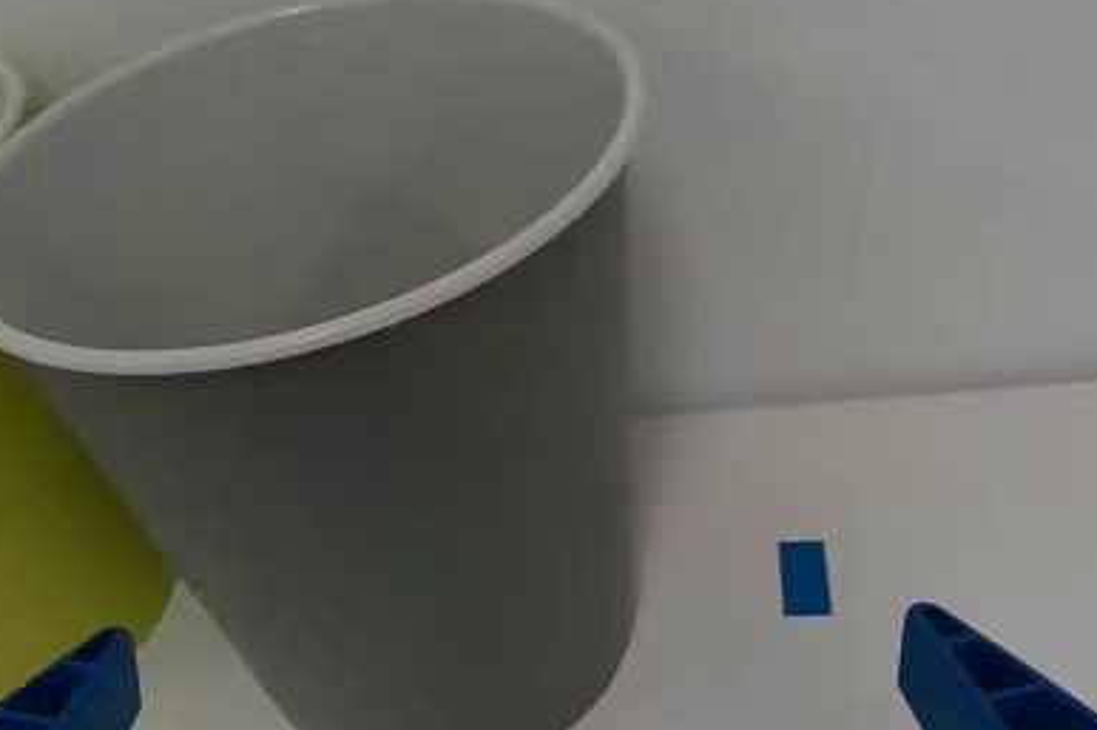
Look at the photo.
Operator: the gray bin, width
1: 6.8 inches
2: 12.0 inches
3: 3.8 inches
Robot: 1
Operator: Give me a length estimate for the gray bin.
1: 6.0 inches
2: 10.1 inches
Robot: 2
